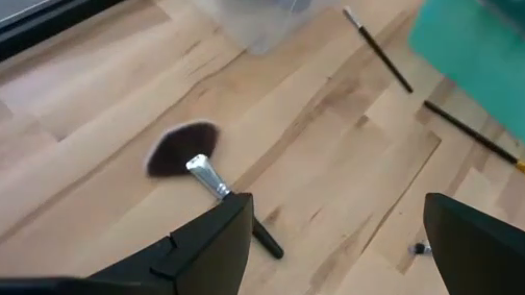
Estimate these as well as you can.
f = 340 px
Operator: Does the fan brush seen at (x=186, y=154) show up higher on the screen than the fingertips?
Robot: yes
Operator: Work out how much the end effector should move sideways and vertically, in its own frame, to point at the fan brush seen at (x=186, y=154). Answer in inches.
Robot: left 4.8 in and down 2.2 in
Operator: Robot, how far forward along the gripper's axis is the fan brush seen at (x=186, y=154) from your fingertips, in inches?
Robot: about 7.4 in
